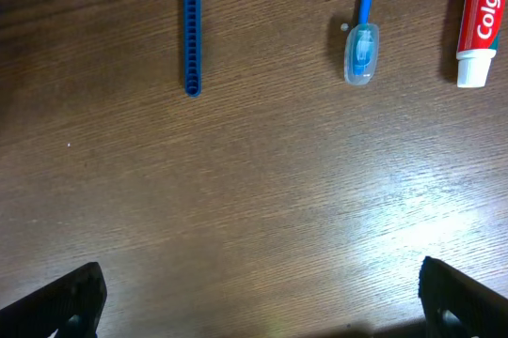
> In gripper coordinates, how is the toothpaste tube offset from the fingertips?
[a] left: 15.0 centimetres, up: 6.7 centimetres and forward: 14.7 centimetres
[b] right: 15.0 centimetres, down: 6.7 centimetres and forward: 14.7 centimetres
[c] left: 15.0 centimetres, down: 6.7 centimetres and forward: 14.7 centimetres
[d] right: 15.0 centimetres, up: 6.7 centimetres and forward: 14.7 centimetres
d
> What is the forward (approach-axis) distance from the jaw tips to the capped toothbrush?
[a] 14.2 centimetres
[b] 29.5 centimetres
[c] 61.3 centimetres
a
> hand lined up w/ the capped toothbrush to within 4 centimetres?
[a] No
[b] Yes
a
